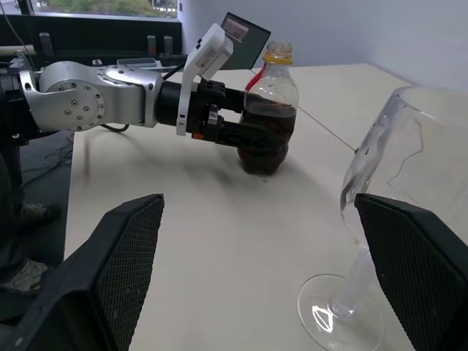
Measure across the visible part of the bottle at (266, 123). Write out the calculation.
Physical size ~ 15.8 cm
Edge pixels: (259, 174), (279, 41)
Size in pixels = sqrt((279 - 259)**2 + (174 - 41)**2) = 134 px
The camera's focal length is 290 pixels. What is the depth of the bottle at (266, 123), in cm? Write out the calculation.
Depth = focal length * physical size / size in pixels = 290 * 15.8 / 134 = 34.2 cm
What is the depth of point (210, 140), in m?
0.328
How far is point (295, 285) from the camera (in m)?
0.250
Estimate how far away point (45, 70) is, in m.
0.287
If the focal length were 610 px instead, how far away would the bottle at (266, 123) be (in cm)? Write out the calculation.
Depth = focal length * physical size / size in pixels = 610 * 15.8 / 134 = 71.9 cm
